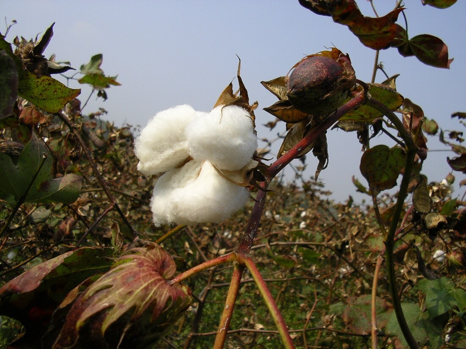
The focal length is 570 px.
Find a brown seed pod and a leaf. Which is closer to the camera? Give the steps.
Brown seed pod: pixel (320, 83), depth ≈ 30.0 cm
Leaf: pixel (381, 97), depth ≈ 37.8 cm
Depths: 30.0 < 37.8
Closer: brown seed pod
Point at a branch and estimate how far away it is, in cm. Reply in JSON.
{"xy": [96, 170], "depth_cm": 45.2}
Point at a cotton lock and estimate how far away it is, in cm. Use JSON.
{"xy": [196, 162], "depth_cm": 33.0}
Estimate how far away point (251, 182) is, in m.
0.297
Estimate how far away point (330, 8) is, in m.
0.345
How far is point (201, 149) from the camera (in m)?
0.306
